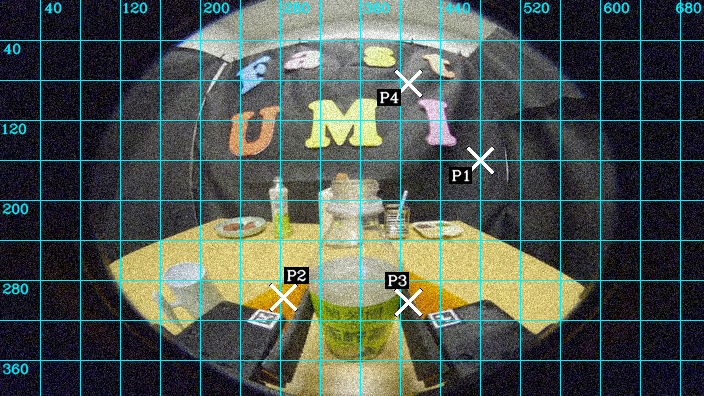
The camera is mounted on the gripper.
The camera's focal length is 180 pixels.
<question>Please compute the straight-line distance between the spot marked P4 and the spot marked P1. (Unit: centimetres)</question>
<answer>60.5cm</answer>
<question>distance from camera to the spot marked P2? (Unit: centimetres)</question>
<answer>9.2cm</answer>
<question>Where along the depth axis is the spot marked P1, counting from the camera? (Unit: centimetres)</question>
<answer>73.3cm</answer>
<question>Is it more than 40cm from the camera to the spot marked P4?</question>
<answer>yes</answer>
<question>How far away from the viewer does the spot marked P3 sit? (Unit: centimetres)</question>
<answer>9.0cm</answer>
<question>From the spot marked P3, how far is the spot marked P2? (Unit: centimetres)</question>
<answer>8.1cm</answer>
